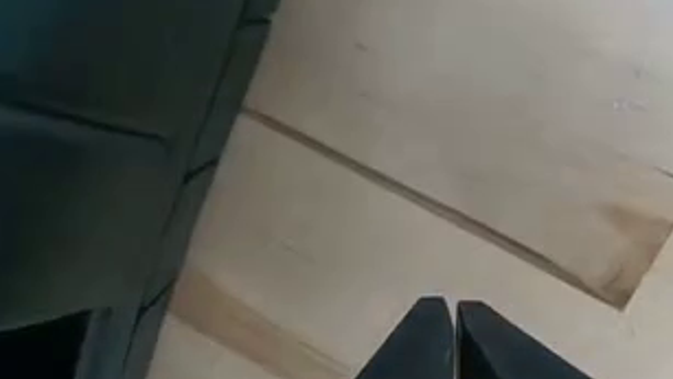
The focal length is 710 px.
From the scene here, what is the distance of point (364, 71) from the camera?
0.124 m

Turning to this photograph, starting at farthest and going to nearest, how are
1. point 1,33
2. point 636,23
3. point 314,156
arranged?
1. point 314,156
2. point 636,23
3. point 1,33

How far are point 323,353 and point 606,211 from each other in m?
0.058

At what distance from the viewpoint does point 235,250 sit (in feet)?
0.453

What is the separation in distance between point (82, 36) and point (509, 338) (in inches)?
2.55

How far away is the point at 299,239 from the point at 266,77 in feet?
0.098

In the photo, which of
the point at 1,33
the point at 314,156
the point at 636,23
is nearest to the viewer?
the point at 1,33

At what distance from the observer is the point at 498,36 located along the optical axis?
0.380 ft

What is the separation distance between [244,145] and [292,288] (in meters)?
0.028

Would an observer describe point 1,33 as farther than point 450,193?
No

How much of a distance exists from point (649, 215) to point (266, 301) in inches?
2.80

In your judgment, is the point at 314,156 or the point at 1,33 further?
the point at 314,156

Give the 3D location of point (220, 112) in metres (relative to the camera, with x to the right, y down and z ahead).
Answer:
(-0.019, -0.013, 0.123)

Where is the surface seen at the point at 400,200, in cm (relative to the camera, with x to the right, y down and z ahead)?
(1.1, 0.2, 12.6)

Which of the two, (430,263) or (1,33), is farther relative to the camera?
(430,263)

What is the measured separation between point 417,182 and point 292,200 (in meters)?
0.024

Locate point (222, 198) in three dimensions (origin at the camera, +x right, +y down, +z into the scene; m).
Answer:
(-0.021, 0.002, 0.137)

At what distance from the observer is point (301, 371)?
0.452ft

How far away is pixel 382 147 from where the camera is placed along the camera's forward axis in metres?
0.125

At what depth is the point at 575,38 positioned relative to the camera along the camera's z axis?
112 mm

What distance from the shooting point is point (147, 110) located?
0.342 ft

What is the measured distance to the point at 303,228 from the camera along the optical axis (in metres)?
0.133

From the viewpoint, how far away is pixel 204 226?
0.458 feet
